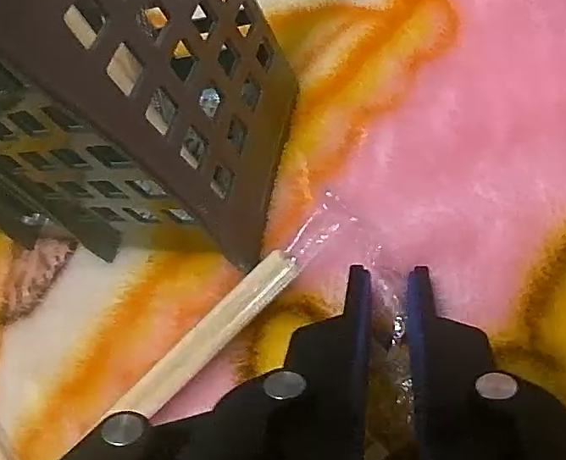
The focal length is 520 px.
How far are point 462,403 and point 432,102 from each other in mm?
91

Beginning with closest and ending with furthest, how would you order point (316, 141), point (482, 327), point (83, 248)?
point (482, 327) < point (316, 141) < point (83, 248)

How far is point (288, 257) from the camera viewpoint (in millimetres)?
139

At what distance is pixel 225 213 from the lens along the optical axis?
0.133 meters

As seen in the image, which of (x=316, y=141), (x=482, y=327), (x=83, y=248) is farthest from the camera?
(x=83, y=248)

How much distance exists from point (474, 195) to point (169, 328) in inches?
3.64

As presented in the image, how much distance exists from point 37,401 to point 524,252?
0.161 m

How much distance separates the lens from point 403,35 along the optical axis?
0.513ft

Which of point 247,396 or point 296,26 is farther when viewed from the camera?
point 296,26

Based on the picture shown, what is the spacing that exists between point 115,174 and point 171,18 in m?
0.037

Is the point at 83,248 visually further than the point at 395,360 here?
Yes

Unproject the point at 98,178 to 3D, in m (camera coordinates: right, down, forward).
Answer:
(-0.045, -0.011, 0.120)

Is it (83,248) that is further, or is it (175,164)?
(83,248)

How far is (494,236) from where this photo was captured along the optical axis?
0.115 meters

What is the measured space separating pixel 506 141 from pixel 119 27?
0.320 feet

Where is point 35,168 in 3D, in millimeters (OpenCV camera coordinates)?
(-66, -14, 125)

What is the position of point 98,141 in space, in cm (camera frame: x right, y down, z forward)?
(-3.8, -1.7, 10.1)

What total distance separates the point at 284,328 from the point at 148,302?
0.048 meters

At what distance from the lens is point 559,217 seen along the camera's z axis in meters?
0.108

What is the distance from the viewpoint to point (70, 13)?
0.273 ft

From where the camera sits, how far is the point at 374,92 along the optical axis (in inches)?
5.95

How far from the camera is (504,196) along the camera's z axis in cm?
11.7

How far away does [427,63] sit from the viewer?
14.7cm
